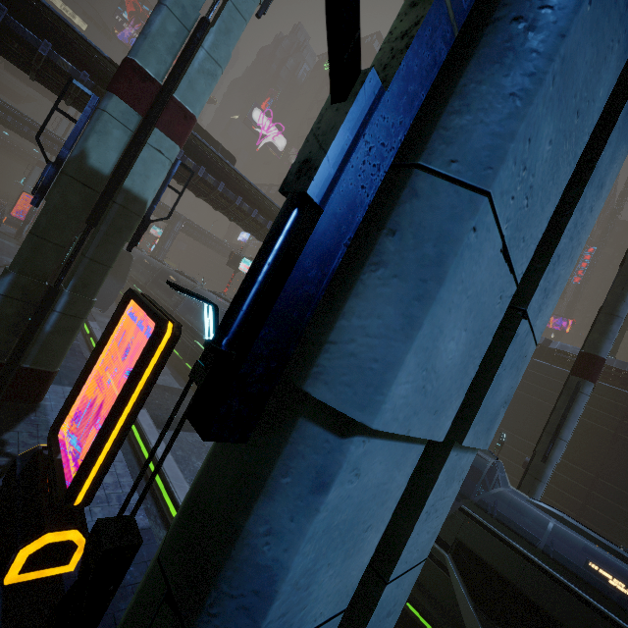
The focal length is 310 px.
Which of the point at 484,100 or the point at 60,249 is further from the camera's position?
the point at 60,249

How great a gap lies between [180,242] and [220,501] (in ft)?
253

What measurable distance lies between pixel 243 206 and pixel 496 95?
2027 cm

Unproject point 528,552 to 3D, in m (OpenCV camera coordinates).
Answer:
(5.71, 6.36, 8.36)

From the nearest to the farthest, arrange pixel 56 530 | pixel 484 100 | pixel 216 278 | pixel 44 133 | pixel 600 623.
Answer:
pixel 484 100, pixel 56 530, pixel 600 623, pixel 44 133, pixel 216 278

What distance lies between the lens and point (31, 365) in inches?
359

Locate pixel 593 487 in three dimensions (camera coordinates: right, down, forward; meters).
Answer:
(18.35, 11.38, 20.64)

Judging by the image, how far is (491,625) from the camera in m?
8.34

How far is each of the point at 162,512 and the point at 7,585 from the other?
461 centimetres

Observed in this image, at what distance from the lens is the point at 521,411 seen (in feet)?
79.4

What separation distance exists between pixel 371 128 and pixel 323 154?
0.72 feet

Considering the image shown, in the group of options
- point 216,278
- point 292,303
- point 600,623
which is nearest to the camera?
point 292,303

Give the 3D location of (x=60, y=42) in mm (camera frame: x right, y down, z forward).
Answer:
(-10060, -10760, 12453)

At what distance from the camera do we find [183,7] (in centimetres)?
892

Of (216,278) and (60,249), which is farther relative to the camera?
(216,278)

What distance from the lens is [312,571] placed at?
3.84 feet

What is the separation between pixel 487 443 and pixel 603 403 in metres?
27.1

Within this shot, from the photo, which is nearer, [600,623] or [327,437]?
[327,437]

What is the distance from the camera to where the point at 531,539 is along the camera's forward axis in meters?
10.2

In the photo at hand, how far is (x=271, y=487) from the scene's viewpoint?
3.60 ft

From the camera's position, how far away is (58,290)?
888cm

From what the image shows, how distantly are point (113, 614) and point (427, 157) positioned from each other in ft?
26.6

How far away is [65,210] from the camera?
856 cm
